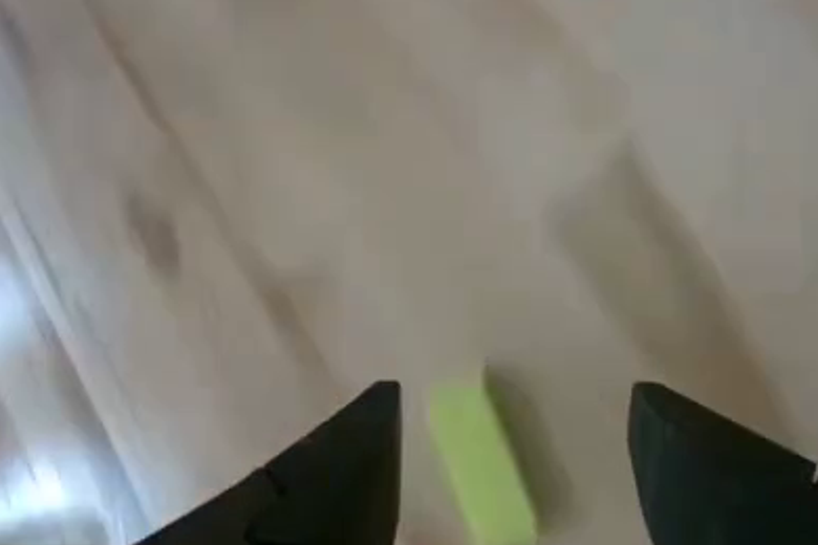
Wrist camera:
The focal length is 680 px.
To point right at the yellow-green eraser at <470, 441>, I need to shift 1.0 centimetres to the left and 5.2 centimetres down.
